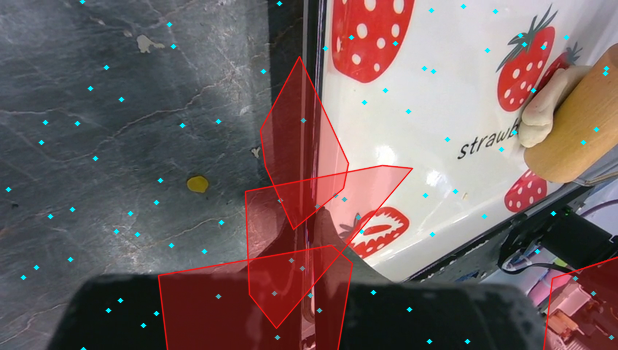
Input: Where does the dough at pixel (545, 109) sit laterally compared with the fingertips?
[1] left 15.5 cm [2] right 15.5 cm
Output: 2
